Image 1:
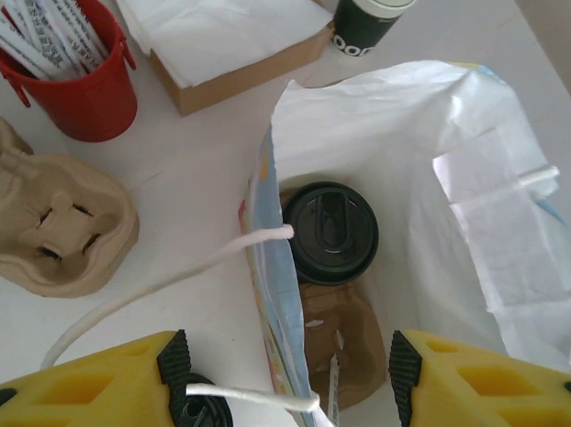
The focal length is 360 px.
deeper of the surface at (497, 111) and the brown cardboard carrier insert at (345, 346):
the brown cardboard carrier insert at (345, 346)
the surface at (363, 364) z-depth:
35.8 centimetres
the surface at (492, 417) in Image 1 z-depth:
5.4 centimetres
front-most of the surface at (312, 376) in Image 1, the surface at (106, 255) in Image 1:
the surface at (106, 255) in Image 1
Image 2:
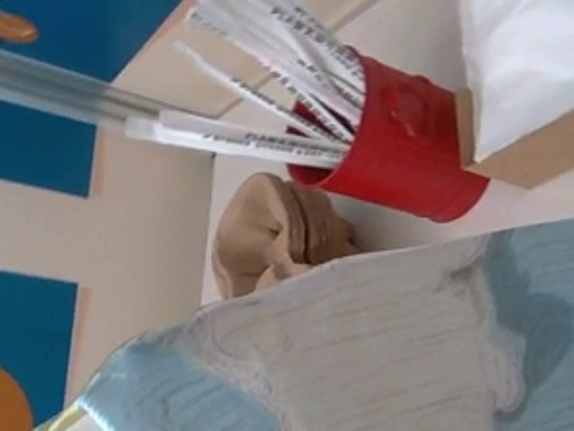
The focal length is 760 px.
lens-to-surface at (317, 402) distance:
10.7 centimetres
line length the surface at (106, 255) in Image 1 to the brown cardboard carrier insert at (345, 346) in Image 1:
24.9 centimetres
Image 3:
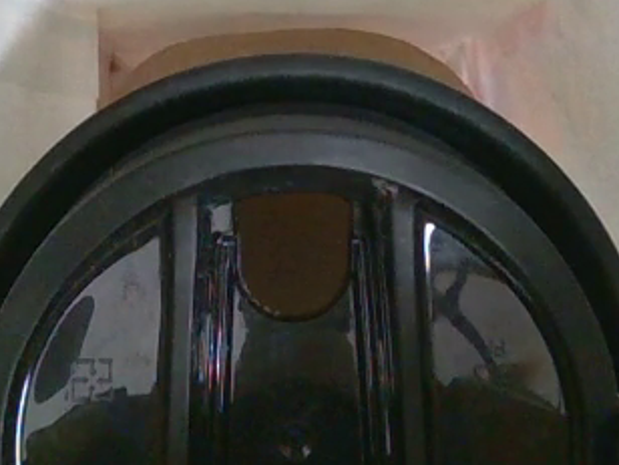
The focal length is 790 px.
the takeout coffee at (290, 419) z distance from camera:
8.8 centimetres
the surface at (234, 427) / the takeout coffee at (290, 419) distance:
0.6 centimetres
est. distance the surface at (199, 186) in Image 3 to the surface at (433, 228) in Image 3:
2.6 centimetres
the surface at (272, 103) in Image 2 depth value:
54.9 centimetres
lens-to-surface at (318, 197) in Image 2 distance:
61.2 centimetres
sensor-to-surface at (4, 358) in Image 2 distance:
87.1 centimetres
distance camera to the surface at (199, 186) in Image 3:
8.4 centimetres
